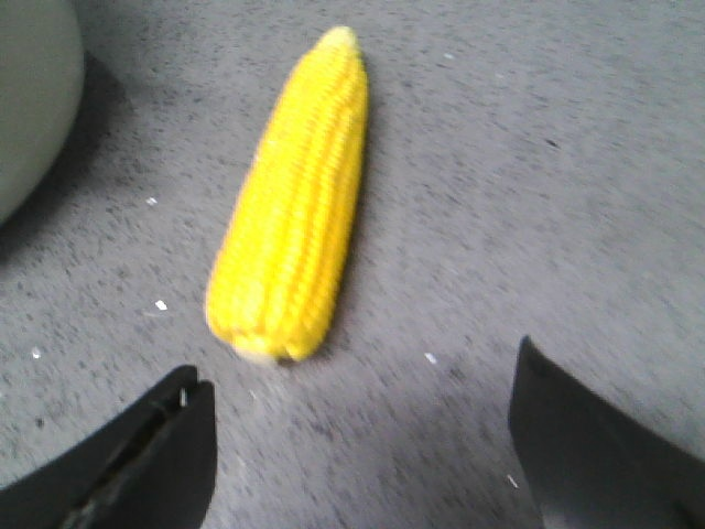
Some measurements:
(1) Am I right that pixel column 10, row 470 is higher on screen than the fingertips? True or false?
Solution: false
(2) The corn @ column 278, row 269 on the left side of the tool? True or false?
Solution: true
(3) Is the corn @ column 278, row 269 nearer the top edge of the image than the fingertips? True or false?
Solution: true
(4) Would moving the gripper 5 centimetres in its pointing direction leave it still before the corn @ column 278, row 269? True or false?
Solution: true
